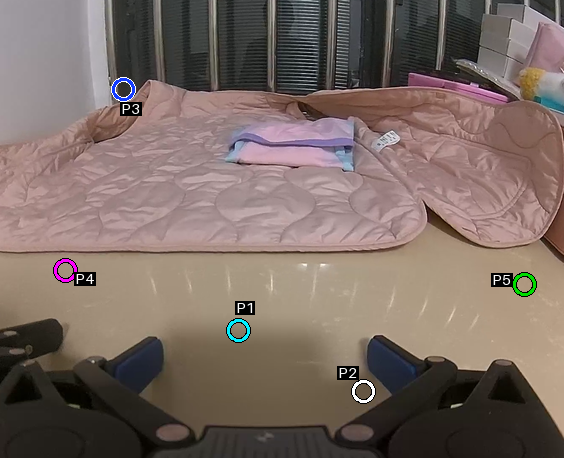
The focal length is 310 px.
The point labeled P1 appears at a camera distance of 17 cm.
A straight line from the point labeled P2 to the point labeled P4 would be 23 cm long.
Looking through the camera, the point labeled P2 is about 13 cm away.
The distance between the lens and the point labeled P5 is 20 cm.
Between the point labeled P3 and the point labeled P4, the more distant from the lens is the point labeled P3.
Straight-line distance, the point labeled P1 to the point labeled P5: 23 cm.
